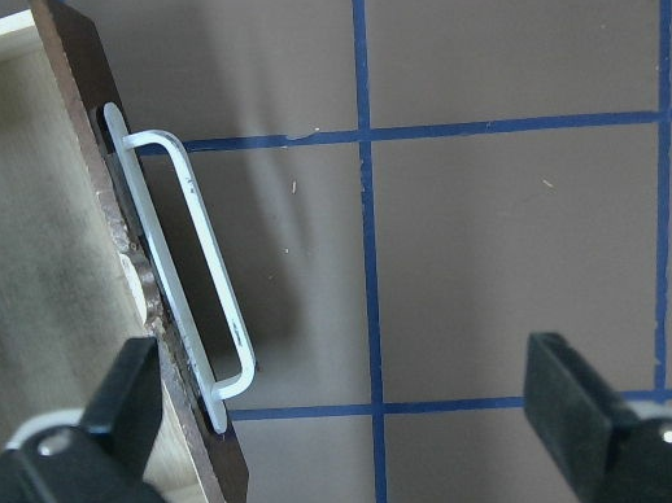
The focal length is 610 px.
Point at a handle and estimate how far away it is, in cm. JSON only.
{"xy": [214, 392], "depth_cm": 35.4}
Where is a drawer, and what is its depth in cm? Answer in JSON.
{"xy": [16, 276], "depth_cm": 38.2}
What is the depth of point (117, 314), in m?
0.384
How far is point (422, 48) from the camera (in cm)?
47.4
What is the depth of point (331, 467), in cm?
52.6
